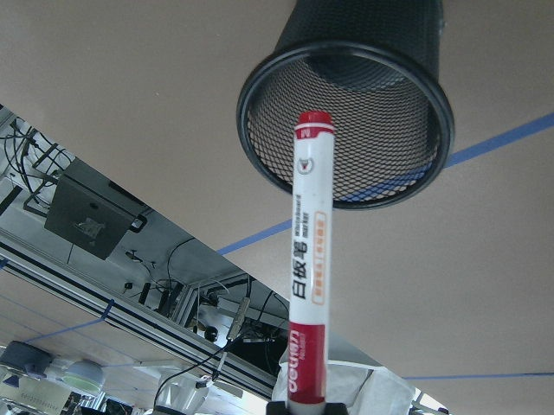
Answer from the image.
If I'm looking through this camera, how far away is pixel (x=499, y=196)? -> 320mm
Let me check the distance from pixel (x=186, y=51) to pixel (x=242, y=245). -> 255mm
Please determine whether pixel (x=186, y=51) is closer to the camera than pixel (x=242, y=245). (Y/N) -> Y
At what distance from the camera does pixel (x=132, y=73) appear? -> 324mm
